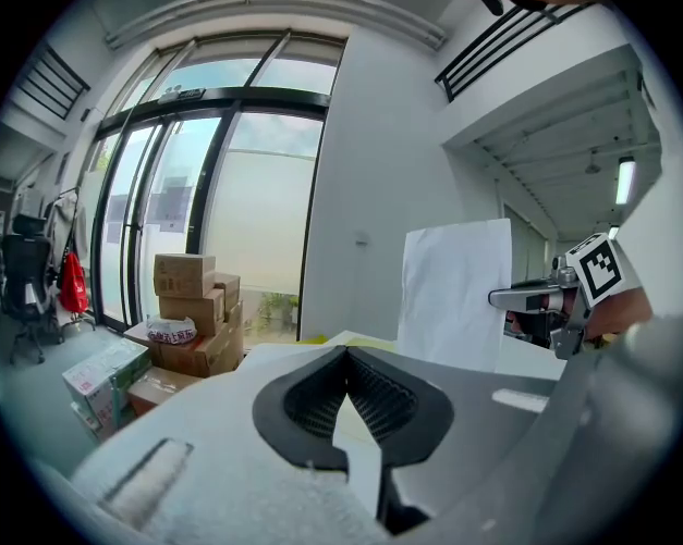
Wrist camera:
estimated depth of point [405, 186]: 119.1 cm.
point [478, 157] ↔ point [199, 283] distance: 276.8 cm.
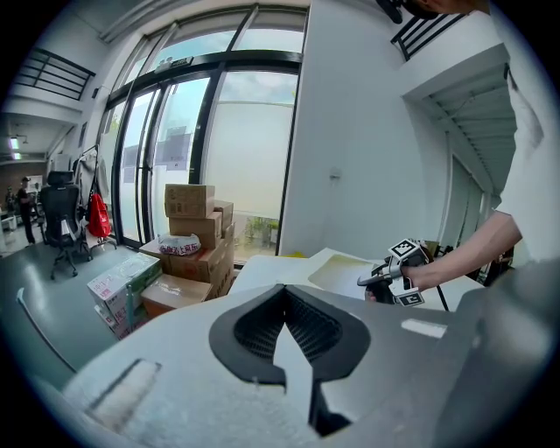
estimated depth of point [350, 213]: 108.2 cm.
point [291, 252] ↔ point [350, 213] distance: 61.8 cm.
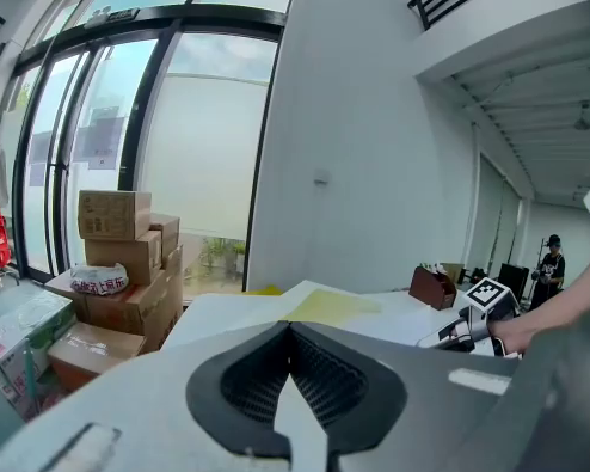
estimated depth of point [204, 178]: 117.4 cm.
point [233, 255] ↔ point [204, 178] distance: 60.8 cm.
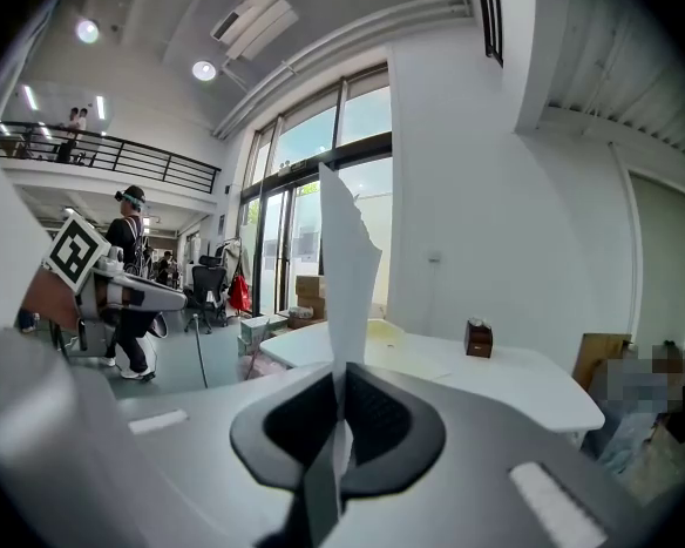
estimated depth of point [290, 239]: 268.9 cm.
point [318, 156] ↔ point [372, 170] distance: 91.1 cm.
